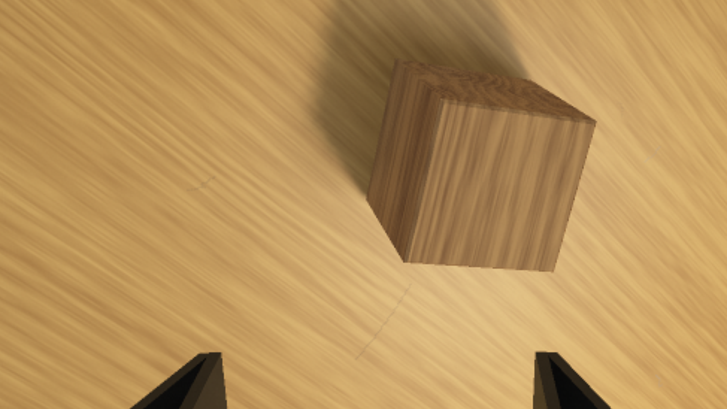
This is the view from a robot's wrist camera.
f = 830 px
Q: Does the direction the gripper faces take it within 0.8cm of the cube?
A: no
Q: Relative to the gripper, how far over to the left or right is the spot at pixel [685, 263]? Tell me briefly.
A: Should be 10.4cm right.
Q: How far into the scene is the cube, counting from the camera? Answer in a sentence.
A: That's 22.1cm.
Q: Distance the end effector must still advance to draw even with the spot at pixel [685, 263]? Tell me briefly.
A: Approx. 17.6cm.
